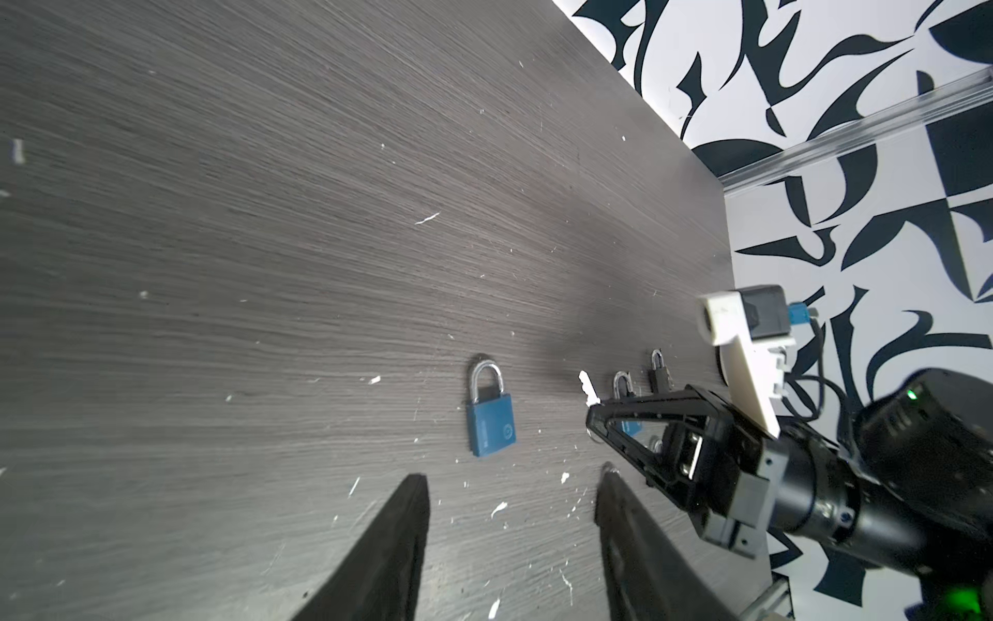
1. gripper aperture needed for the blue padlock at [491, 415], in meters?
0.036
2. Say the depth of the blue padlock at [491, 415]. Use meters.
0.259
